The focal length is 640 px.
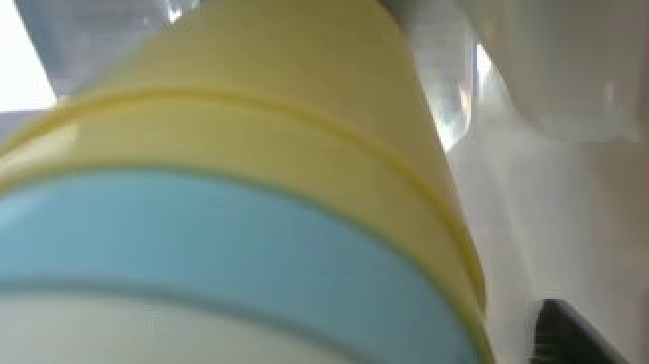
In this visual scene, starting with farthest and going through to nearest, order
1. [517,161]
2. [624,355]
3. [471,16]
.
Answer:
1. [624,355]
2. [517,161]
3. [471,16]

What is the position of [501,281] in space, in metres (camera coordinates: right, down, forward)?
(0.065, 0.036, 0.233)

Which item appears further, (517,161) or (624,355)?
(624,355)

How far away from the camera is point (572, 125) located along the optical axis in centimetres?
18.6

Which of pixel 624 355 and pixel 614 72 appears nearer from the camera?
pixel 614 72

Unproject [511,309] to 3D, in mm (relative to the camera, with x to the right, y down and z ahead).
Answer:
(72, 49, 244)

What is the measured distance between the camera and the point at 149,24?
171 mm

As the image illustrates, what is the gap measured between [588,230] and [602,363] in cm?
15.5

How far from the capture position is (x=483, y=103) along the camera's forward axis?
0.600ft

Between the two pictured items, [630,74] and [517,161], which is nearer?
[630,74]

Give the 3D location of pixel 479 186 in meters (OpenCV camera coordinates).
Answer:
(0.050, 0.002, 0.204)

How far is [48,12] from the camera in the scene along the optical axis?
0.17 meters

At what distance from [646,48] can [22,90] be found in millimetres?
173

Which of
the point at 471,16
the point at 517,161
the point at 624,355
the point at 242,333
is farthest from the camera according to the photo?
the point at 624,355

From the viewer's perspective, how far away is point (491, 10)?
16.3 cm

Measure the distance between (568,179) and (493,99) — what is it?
0.04 meters

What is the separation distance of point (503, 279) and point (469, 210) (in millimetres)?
38

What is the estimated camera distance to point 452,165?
0.654ft

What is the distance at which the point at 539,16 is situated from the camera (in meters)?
0.16

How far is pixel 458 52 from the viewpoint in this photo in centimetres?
17.2

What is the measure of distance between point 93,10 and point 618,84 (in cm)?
14.5

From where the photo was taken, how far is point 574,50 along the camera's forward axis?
0.17 meters
